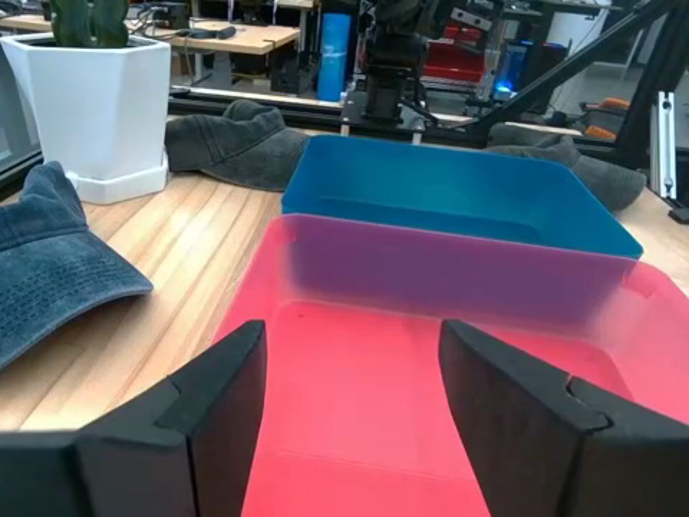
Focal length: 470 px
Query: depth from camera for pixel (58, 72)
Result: 15.2in.
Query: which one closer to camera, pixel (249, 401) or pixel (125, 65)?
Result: Pixel (249, 401).
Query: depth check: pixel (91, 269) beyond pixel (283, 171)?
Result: No.
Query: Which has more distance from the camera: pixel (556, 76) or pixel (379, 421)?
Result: Pixel (556, 76).
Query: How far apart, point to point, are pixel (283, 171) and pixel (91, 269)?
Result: 10.7in.
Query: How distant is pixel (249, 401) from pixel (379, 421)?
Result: 7.9in.
